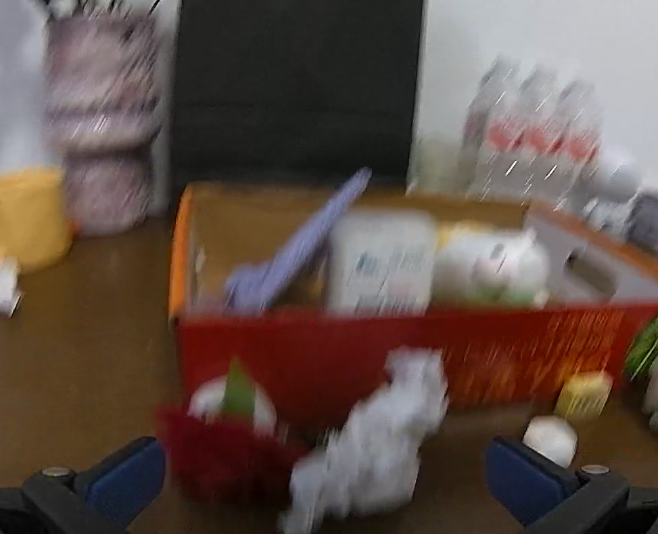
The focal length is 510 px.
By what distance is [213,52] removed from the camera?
1.544ft

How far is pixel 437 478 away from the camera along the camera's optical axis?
0.218 m

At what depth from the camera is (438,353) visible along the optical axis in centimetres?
23.4

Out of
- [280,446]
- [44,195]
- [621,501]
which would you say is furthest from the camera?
[44,195]

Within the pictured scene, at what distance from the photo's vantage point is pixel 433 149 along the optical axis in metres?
0.640

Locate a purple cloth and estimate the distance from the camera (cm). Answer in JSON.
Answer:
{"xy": [295, 249], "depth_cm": 29.1}

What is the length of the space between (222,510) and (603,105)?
750 mm

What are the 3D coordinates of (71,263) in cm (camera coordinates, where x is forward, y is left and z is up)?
(43.1, 24.1, 0.8)

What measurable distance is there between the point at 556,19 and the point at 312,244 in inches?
22.71

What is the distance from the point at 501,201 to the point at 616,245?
0.132 m

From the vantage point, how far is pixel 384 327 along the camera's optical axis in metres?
0.220

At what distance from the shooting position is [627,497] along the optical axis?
7.9 centimetres

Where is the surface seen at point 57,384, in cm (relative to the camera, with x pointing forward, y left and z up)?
(26.2, 16.1, -6.6)

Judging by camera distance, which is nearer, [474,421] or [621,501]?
[621,501]

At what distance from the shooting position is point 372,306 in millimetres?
298

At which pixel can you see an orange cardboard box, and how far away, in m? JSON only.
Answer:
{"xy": [464, 356], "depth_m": 0.239}

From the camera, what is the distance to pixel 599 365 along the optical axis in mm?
271

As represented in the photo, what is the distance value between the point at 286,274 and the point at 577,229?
0.280m

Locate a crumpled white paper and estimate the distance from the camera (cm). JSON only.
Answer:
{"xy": [376, 451], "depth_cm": 18.3}

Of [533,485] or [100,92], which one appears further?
[100,92]
